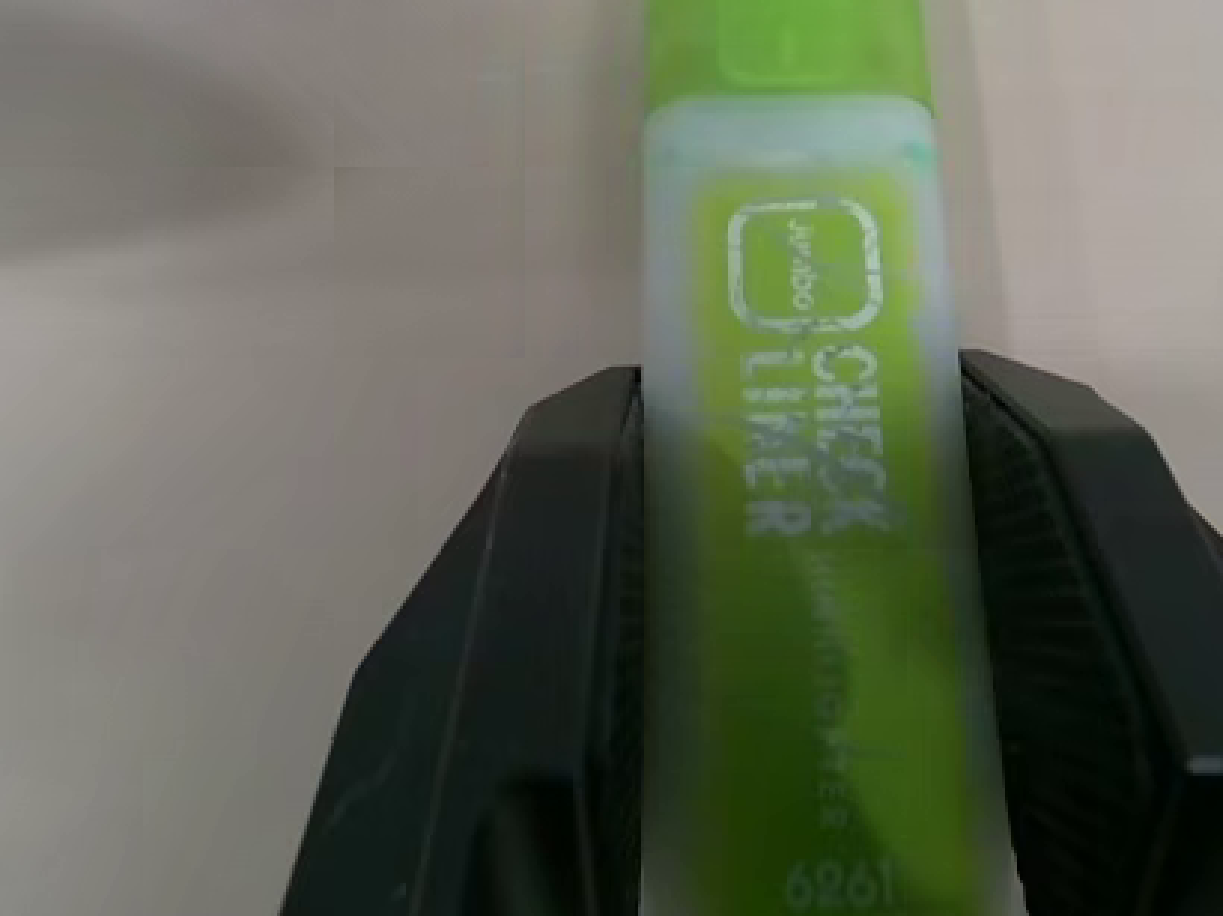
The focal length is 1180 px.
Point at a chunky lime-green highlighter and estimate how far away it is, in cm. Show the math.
Pixel: (797, 338)
Endpoints: (648, 414), (961, 414)
Span in the image = 961 - 648 = 313 px
Physical span ~ 2.3 cm
Distance from the camera = focal length * physical span / span in the image = 1180 * 2.3 / 313 = 8.7 cm
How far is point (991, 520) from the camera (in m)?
0.080
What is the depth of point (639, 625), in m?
0.078
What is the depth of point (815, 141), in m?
0.092
